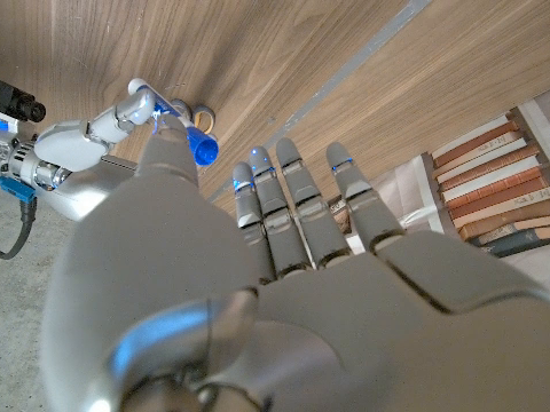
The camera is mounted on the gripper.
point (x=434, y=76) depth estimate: 400 millimetres.
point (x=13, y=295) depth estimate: 606 millimetres.
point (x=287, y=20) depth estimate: 334 millimetres.
